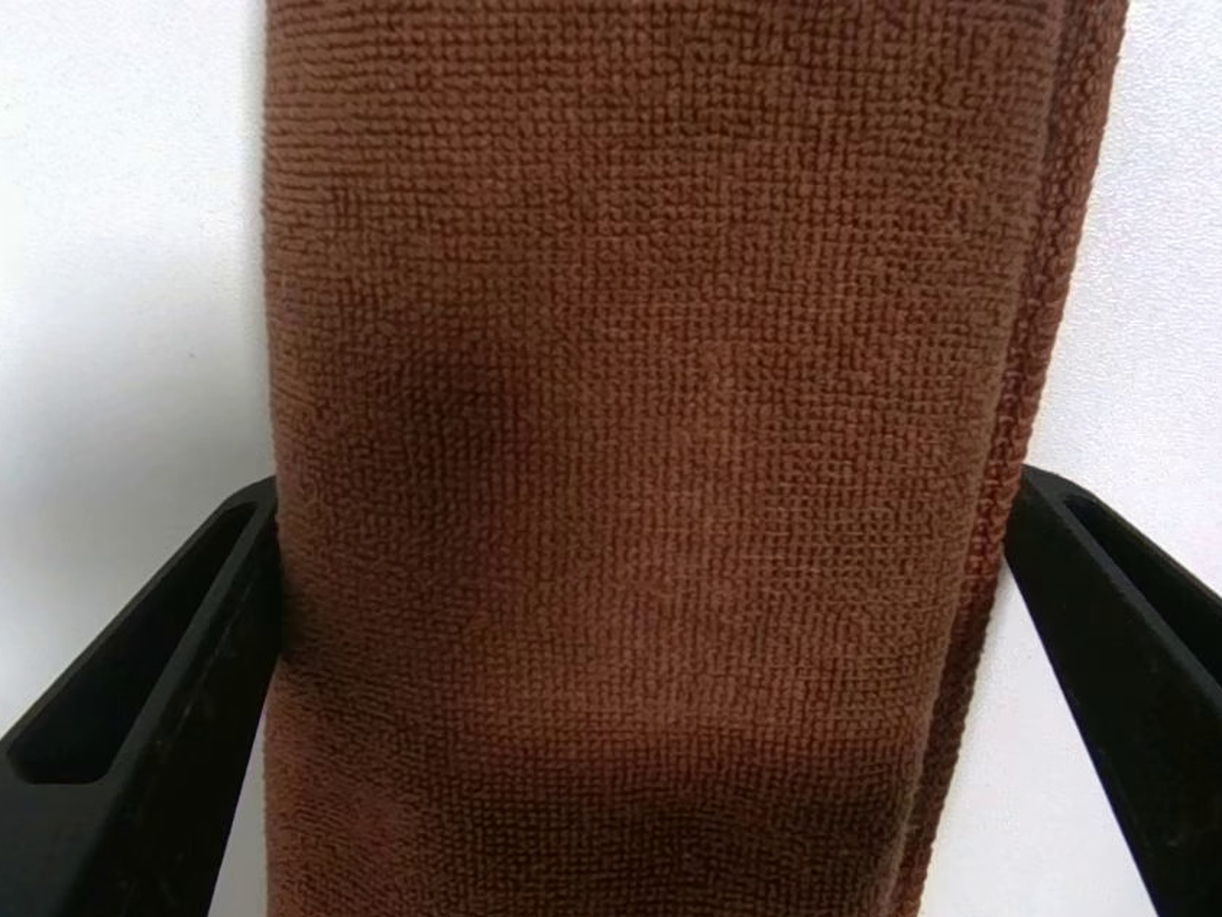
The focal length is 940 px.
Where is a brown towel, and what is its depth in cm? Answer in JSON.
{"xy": [673, 229], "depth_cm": 8.6}
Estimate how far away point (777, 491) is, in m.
0.093
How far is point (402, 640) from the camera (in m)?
0.103
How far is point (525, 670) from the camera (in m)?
0.101
